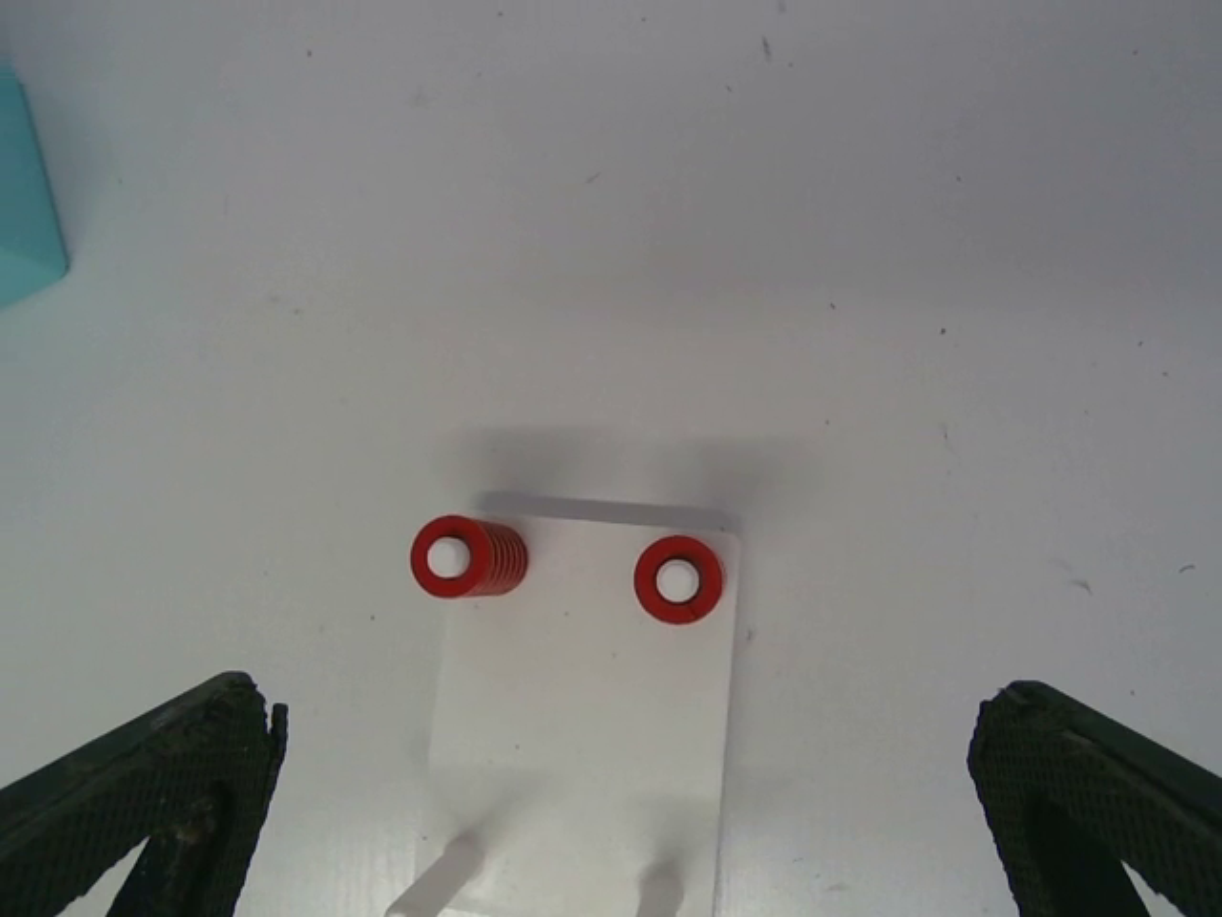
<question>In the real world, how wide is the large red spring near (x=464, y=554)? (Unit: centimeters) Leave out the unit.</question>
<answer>2.7</answer>
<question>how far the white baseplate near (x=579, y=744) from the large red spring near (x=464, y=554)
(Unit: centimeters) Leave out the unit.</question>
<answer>9.8</answer>
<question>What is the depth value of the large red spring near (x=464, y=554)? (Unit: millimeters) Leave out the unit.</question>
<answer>261</answer>
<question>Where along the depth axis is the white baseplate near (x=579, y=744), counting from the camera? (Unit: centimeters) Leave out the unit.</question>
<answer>30.0</answer>
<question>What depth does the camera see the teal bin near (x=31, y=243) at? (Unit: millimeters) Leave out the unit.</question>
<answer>362</answer>
